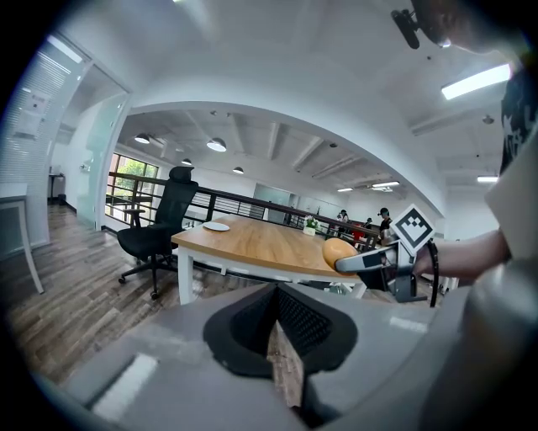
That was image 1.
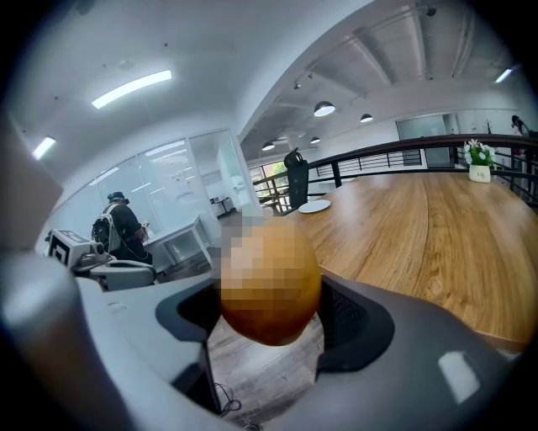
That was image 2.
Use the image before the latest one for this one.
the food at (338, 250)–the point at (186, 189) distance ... 1299 millimetres.
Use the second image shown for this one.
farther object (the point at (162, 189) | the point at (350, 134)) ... The point at (350, 134).
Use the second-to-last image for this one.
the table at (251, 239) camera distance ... 670 millimetres.
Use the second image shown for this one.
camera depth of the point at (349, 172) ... 5408 millimetres.
